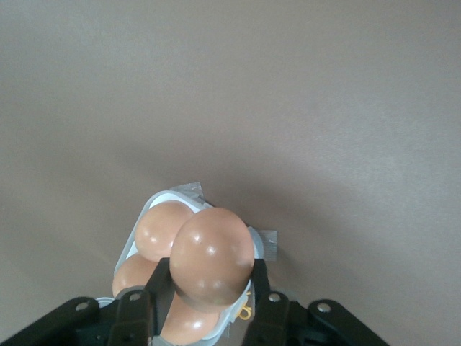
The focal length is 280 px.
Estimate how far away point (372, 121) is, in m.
0.207
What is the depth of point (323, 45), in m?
0.217
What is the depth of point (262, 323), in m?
0.096
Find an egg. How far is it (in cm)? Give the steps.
Location: (212, 259)
Edge pixels: (192, 307), (231, 211)
Apparent size = sqrt((231 - 192)^2 + (307 - 211)^2) = 104 px
Actual size ≈ 5.2 cm
Distance = focal length * actual size / apparent size = 280 * 5.2 / 104 = 14.0 cm
